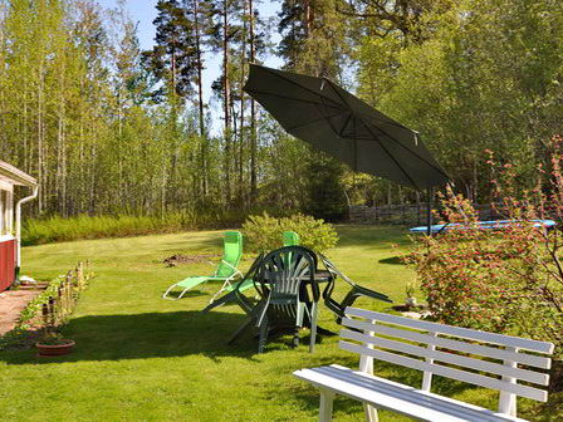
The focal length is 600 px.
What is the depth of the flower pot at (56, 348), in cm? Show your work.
Edges: (36, 351), (75, 345)
Real size ≈ 36.0 cm
Size in the image = √((75 - 36)² + (351 - 345)²) = 39 px
Distance from the camera = focal length × real size / size in the image = 600 × 36.0 / 39 = 553.8 cm
